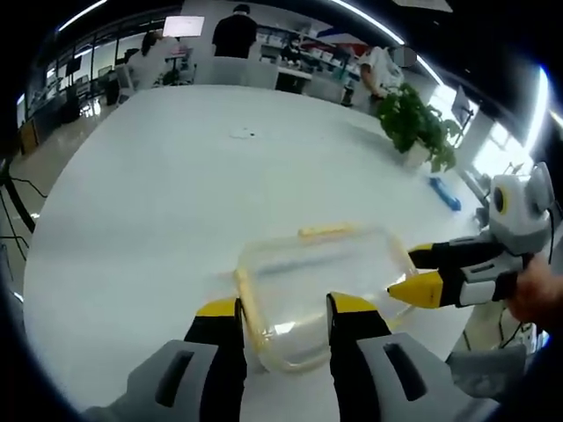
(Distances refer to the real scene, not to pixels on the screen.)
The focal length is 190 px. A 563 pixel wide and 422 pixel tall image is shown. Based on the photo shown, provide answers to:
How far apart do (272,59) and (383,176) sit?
4.568m

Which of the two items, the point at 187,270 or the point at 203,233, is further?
the point at 203,233

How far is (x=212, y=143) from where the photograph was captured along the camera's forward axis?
35.0 cm

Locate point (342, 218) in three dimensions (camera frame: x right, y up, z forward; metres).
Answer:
(0.092, -0.012, 0.300)

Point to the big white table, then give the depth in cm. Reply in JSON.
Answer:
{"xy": [167, 193], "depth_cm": 23.6}

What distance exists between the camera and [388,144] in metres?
0.732

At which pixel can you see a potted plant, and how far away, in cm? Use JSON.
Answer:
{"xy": [413, 123], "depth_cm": 47.2}

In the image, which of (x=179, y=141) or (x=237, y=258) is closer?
(x=237, y=258)

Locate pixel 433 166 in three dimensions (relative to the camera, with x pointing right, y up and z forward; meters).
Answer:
(0.601, 0.183, 0.577)

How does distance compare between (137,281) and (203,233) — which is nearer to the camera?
(137,281)

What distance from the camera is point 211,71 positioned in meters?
0.682

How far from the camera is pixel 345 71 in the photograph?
3055 mm

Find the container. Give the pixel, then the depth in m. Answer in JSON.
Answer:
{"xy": [317, 291], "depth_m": 0.181}

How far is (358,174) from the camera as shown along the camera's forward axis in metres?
0.422

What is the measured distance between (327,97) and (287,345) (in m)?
2.719

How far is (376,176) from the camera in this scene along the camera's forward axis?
449mm

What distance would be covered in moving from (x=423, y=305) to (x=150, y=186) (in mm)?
369

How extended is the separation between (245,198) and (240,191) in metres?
0.017

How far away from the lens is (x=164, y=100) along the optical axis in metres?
0.492

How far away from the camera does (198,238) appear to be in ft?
0.680

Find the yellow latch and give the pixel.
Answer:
(250, 308)
